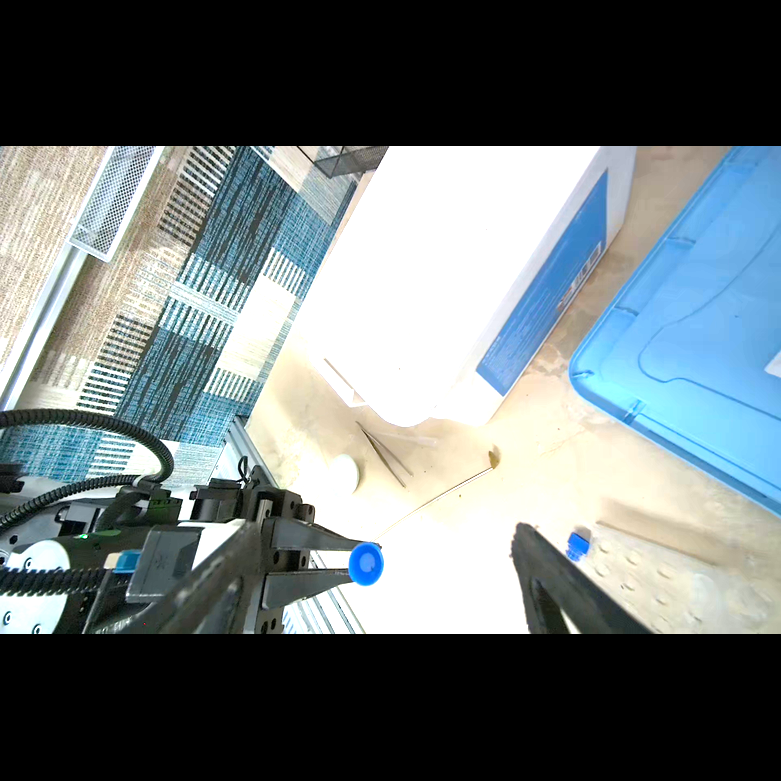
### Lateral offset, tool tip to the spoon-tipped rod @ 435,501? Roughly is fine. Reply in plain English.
7 centimetres right to line up with the spoon-tipped rod @ 435,501.

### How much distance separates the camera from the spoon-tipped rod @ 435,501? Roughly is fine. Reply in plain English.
35 centimetres.

